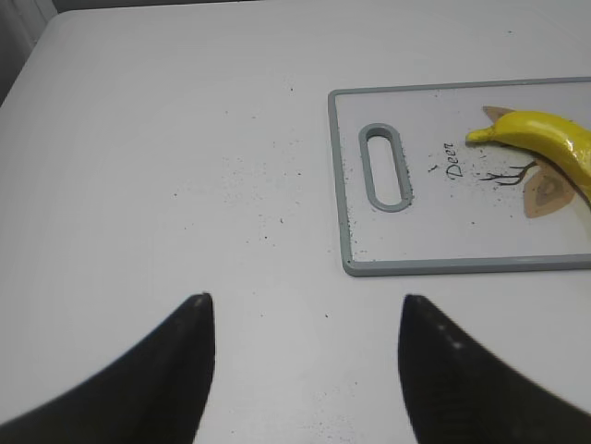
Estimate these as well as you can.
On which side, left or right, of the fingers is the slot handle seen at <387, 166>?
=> Right.
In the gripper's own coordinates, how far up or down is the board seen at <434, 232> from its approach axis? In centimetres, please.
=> Down: 8.2 centimetres.
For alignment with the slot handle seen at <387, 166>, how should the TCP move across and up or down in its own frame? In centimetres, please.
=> Right: 8.2 centimetres, then down: 4.3 centimetres.
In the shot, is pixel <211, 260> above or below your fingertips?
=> Above.
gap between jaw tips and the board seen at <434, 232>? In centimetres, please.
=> 28.9 centimetres.
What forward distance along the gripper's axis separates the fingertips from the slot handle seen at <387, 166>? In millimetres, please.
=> 322 millimetres.
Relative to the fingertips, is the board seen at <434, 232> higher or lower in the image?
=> Higher.
